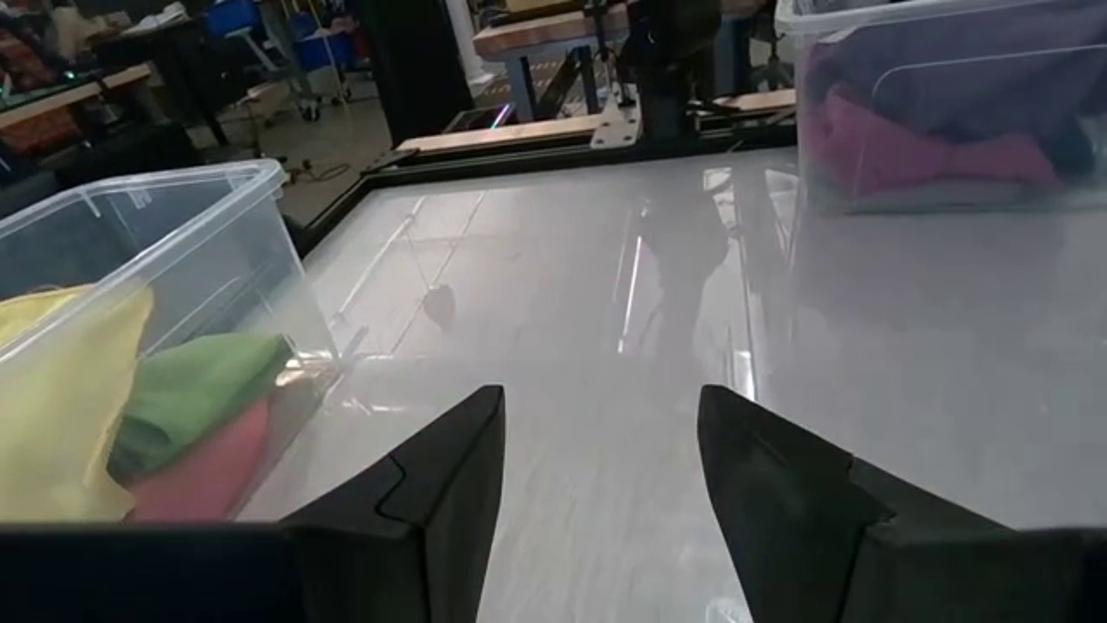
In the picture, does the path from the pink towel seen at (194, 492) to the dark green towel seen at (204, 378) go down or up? up
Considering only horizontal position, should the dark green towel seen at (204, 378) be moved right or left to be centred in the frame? right
